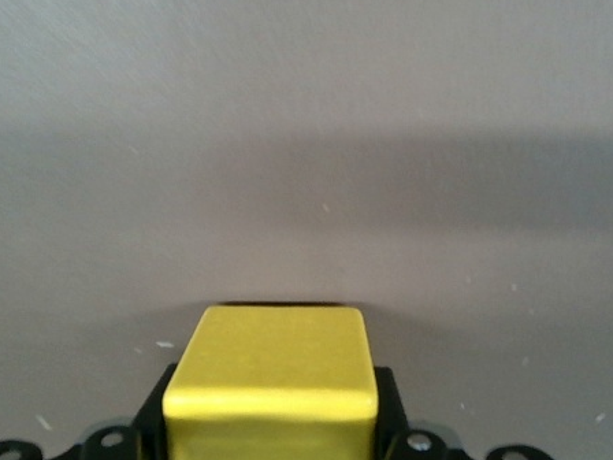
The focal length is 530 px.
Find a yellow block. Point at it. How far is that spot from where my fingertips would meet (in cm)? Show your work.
Where the fingertips would meet: at (283, 396), depth ≈ 16.4 cm
Yellow block: at (270, 400), depth ≈ 12.2 cm
Ahead = object depth - fingertip depth = 12.2 - 16.4 = -4.2 cm
Right of the fingertips ≈ 0.0 cm
Down from the fingertips ≈ -1.4 cm
Distance = √(ahead² + right² + down²) = √((-4.2)² + 0.0² + (-1.4)²) = 4.4 cm
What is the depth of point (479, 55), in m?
0.159
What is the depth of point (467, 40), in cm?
15.8
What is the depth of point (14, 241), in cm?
17.2
